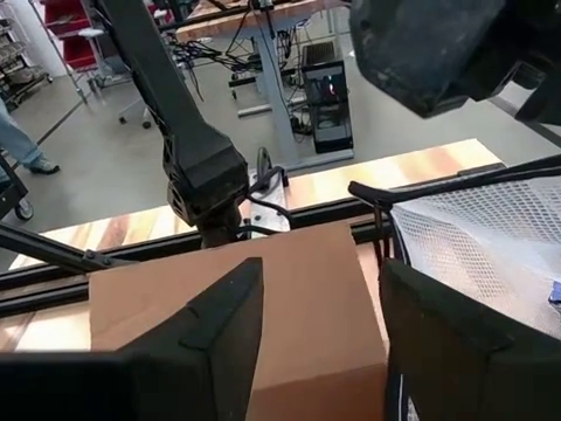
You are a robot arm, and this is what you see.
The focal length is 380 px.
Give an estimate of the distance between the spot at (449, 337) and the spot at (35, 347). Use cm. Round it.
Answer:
52 cm
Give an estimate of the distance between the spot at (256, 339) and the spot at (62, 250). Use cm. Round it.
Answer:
46 cm
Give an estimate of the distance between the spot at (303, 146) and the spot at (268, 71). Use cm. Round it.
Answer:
56 cm
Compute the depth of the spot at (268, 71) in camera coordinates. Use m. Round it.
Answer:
2.01 m
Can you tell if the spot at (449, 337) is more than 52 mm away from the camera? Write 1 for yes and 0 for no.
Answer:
1
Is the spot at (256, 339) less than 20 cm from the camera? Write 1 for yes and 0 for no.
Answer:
1
